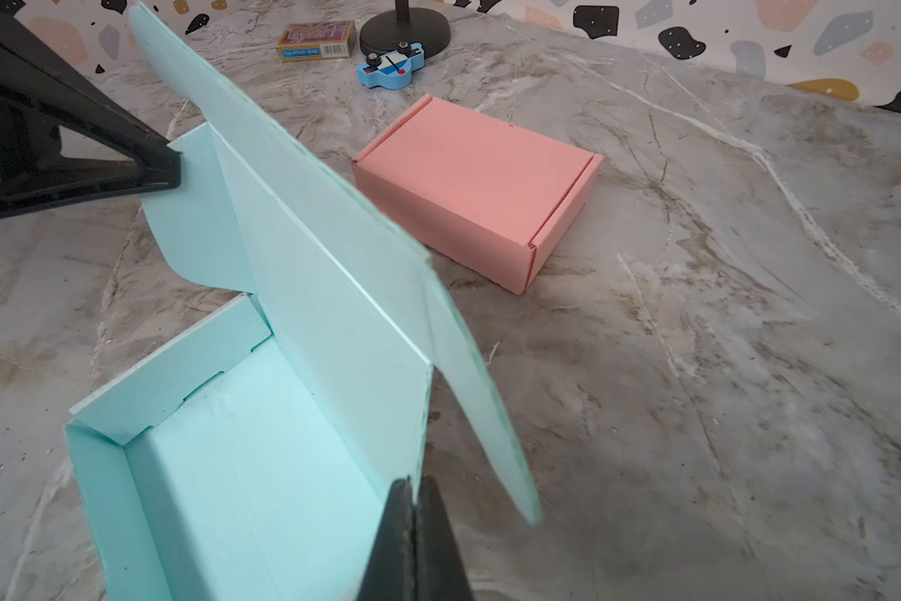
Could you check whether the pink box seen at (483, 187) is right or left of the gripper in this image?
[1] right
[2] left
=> 1
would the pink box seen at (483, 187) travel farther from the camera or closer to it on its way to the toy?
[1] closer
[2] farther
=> 2
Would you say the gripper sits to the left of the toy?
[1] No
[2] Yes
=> 1
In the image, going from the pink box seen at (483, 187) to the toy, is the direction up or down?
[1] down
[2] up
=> 2
